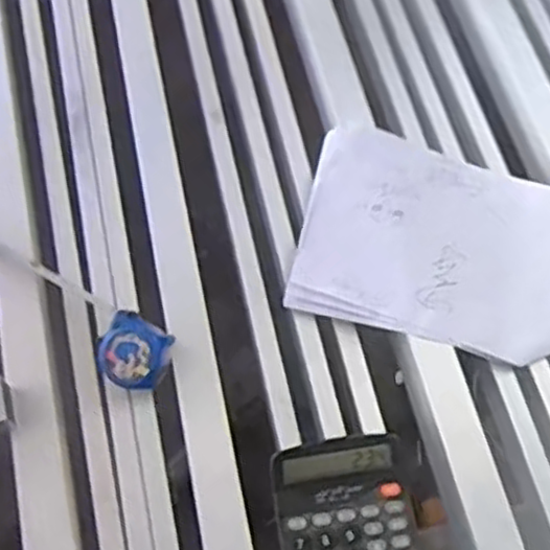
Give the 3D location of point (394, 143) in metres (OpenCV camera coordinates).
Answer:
(0.133, -0.147, 0.802)

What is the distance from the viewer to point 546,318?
73.6 centimetres

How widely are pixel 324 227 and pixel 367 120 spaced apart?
14.6 cm

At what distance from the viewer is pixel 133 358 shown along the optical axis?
0.665 m

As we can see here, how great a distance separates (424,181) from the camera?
78.6cm

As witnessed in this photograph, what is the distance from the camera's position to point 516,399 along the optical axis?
0.737 metres

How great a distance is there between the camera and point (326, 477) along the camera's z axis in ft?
2.155

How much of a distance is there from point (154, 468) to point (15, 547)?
140 mm

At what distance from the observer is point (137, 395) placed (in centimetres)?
69.9

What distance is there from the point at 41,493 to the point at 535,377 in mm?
485

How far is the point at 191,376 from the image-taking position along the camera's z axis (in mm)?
698

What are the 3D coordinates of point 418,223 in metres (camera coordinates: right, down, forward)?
(0.150, -0.056, 0.763)

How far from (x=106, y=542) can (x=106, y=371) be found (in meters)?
0.151

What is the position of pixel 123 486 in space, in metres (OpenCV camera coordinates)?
(-0.139, 0.192, 0.696)

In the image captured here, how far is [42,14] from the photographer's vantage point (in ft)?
3.056

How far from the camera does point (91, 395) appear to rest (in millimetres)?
706

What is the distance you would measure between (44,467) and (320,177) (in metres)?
0.397

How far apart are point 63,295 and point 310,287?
23.9 cm
